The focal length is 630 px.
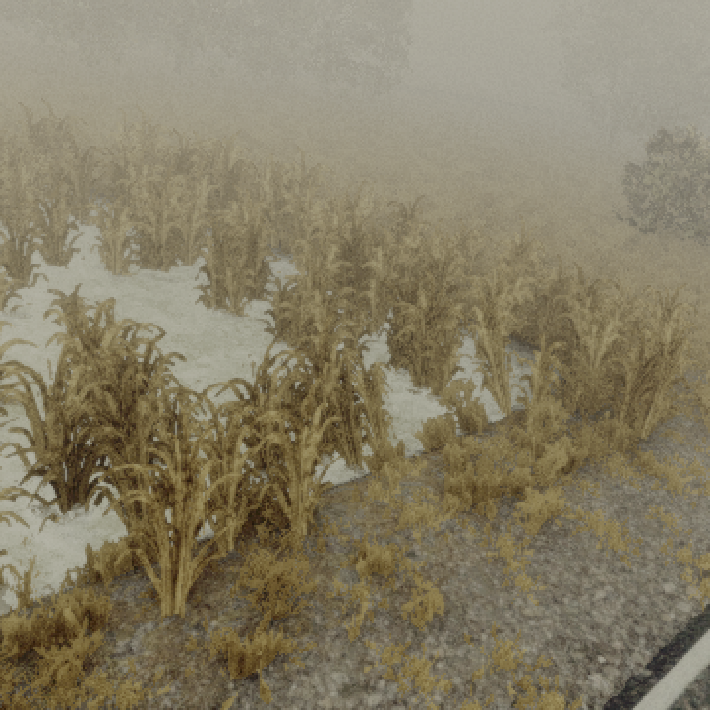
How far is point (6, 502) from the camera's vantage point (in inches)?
298

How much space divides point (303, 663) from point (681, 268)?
1577 centimetres

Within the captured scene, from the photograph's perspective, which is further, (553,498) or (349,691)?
(553,498)

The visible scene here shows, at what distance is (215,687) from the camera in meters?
5.13

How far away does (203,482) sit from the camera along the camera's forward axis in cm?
464

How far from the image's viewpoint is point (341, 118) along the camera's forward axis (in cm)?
2907

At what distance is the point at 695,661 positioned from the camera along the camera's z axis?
18.0ft

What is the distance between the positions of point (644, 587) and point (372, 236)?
6638 millimetres

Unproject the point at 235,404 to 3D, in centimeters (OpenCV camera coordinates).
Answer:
(-121, 46, 702)

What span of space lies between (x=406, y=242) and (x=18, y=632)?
747 centimetres

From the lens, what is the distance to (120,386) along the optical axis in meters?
6.90

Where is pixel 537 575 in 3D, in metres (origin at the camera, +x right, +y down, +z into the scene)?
(1.84, 2.13, 6.37)

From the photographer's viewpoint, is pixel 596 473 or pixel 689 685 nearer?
pixel 689 685

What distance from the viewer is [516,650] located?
18.4ft

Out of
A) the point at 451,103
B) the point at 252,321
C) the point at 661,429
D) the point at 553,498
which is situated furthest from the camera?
the point at 451,103

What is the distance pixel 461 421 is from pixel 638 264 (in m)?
9.93

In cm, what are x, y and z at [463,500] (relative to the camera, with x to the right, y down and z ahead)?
(123, 156, 710)

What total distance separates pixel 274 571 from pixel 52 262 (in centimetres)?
820

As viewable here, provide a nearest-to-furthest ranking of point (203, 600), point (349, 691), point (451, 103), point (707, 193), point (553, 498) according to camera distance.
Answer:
point (349, 691) < point (203, 600) < point (553, 498) < point (707, 193) < point (451, 103)

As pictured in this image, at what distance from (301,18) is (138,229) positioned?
25.8 metres
